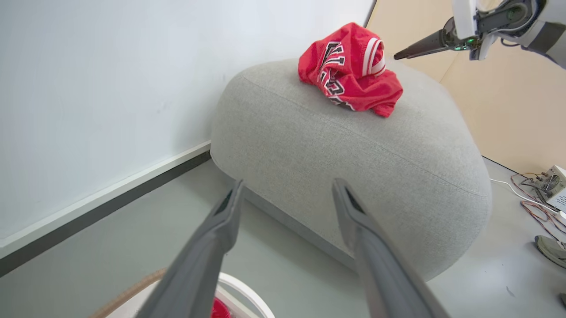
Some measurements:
Q: What would you say the width of the garment at (342, 60) is?
A: 18.0 centimeters
Q: What's the depth of the garment at (342, 60) in this frame?
A: 34.5 centimeters
